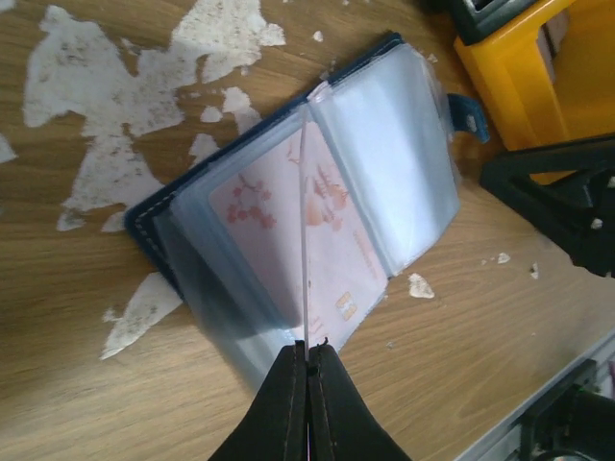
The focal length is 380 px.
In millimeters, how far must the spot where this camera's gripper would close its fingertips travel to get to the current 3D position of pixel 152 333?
61

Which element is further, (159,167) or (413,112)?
(413,112)

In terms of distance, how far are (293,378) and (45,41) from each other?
11.0 centimetres

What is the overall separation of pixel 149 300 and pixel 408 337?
15.2cm

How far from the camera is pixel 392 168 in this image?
0.175 metres

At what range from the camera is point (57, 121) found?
0.105 m

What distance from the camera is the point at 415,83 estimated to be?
17.4 cm

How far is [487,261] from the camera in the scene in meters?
0.275

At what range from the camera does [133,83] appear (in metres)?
0.116

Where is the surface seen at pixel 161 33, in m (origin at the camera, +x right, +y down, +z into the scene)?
(-0.047, -0.065, 0.120)

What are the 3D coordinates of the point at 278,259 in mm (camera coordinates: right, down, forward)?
(-10, 9, 140)

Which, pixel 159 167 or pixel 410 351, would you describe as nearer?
pixel 159 167

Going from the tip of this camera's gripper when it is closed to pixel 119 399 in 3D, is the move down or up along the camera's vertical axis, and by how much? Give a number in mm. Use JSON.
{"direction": "down", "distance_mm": 20}

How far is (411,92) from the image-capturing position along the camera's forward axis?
0.174 meters

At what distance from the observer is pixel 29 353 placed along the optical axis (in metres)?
0.105

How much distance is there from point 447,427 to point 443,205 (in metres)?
0.163

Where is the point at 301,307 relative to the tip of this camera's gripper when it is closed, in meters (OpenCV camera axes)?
(-0.003, -0.006, 0.052)

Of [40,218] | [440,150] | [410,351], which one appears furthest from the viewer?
[410,351]

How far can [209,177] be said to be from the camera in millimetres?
121

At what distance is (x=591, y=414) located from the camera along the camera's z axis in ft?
1.203

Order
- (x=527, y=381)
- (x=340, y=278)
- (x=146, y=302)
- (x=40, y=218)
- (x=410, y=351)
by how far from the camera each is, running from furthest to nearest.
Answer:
(x=527, y=381), (x=410, y=351), (x=340, y=278), (x=146, y=302), (x=40, y=218)

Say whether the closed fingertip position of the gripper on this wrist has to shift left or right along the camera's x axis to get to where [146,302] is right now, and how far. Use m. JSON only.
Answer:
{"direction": "left", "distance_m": 0.054}

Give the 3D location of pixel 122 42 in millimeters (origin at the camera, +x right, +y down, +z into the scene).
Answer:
(-56, -58, 114)

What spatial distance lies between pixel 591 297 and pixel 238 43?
0.511 metres

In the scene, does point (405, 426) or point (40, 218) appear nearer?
point (40, 218)

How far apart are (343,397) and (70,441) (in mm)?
98
